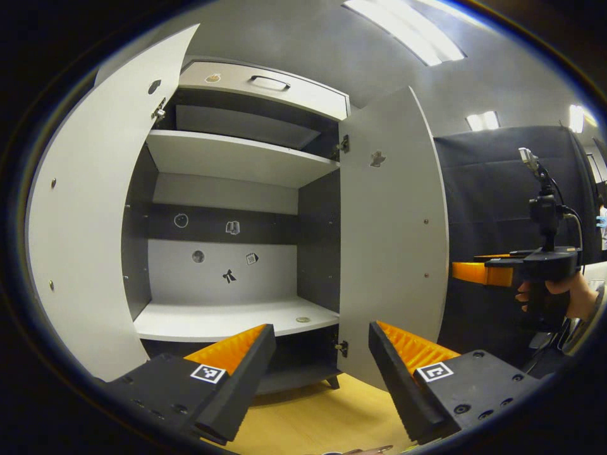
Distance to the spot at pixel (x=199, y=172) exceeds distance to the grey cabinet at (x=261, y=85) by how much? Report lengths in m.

~0.145 m.

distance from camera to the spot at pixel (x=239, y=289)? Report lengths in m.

~0.606 m.

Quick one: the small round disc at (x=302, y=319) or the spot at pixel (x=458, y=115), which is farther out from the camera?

The spot at pixel (x=458, y=115).

